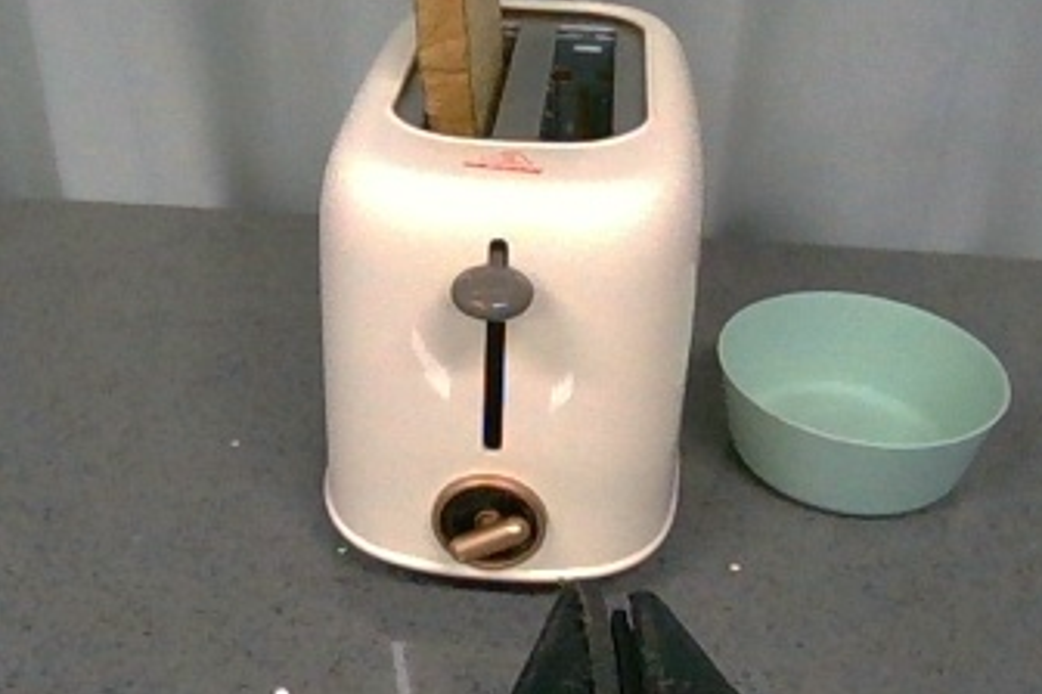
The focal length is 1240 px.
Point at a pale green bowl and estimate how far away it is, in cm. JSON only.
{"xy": [866, 401], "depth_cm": 56.6}
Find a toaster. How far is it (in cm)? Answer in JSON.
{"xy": [507, 274], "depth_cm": 36.0}
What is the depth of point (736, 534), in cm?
48.9
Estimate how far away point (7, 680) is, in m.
0.414
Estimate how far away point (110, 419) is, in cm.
54.7
